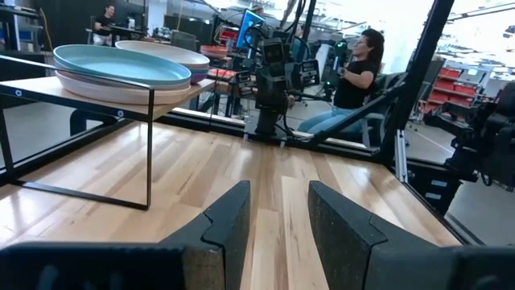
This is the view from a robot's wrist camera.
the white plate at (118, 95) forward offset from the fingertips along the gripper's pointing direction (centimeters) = 22.5
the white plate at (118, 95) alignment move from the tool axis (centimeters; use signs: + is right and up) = (-18.4, 0.6)
